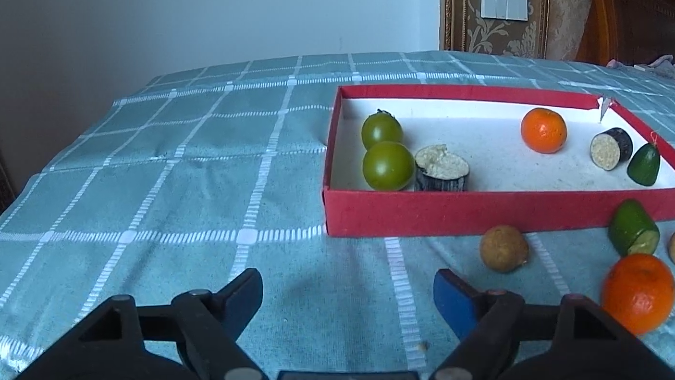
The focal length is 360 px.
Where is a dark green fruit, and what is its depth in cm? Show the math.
Position in the image: (379, 126)
Edges: (361, 132), (398, 123)
Span in the image = sqrt((398 - 361)**2 + (132 - 123)**2) = 38 px
Real span ~ 2.9 cm
Distance from the camera = focal length * real span / span in the image = 360 * 2.9 / 38 = 27.5 cm
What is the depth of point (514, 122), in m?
0.334
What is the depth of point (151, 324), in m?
0.084
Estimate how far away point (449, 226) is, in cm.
19.9
